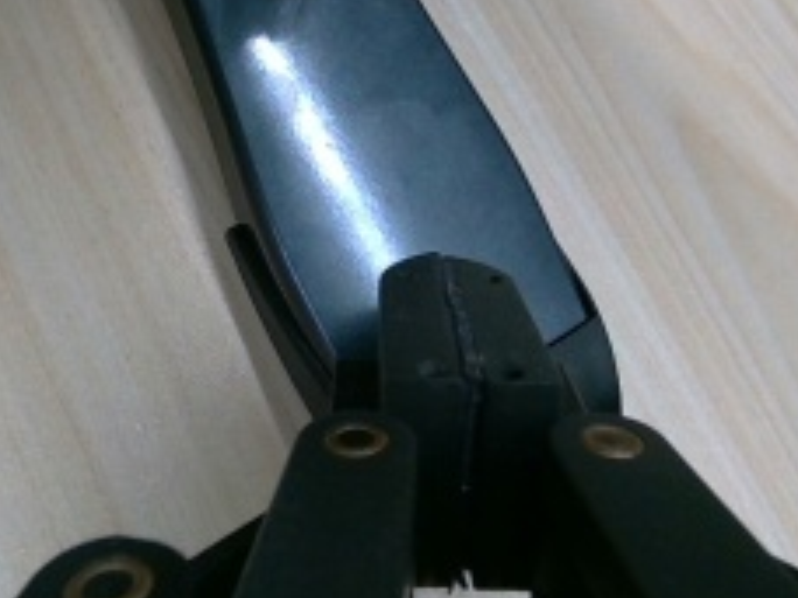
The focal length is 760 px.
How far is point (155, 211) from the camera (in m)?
0.125
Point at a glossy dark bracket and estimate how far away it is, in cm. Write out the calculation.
Location: (365, 159)
Edge pixels: (234, 198), (466, 82)
Size in the image = √((466 - 234)² + (198 - 82)²) = 259 px
Real size ≈ 4.5 cm
Distance from the camera = focal length · real size / size in the image = 760 · 4.5 / 259 = 13.2 cm
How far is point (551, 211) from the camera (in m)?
0.147
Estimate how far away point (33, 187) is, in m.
0.121
